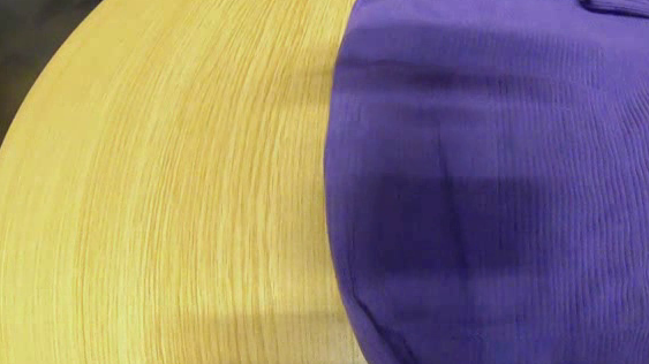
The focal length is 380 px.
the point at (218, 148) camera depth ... 20.3cm
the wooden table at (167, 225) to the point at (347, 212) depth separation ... 2.7cm
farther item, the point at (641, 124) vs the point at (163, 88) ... the point at (163, 88)
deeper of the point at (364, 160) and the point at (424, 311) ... the point at (364, 160)
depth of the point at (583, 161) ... 14.5cm
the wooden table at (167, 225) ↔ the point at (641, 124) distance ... 26.5cm
